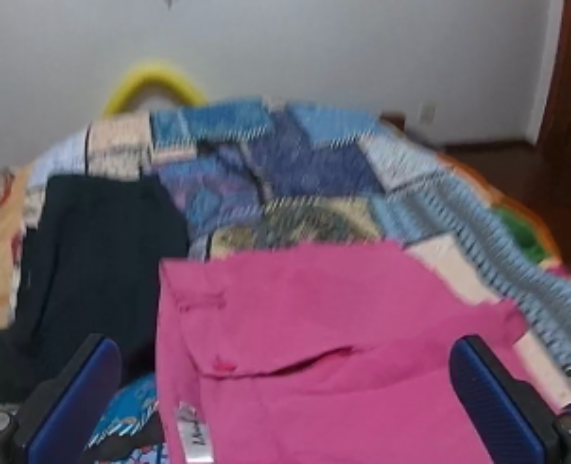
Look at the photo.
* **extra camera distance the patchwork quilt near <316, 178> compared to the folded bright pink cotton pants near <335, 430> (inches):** 17.8
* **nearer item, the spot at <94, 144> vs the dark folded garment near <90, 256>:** dark folded garment near <90, 256>
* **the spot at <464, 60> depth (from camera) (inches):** 67.8
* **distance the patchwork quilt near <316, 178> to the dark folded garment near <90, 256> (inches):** 15.8
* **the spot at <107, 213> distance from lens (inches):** 19.3
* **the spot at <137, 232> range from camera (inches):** 18.5
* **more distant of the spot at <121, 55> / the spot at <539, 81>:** spot at <539, 81>
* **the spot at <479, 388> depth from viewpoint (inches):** 3.6
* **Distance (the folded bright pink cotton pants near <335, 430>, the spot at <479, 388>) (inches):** 6.8
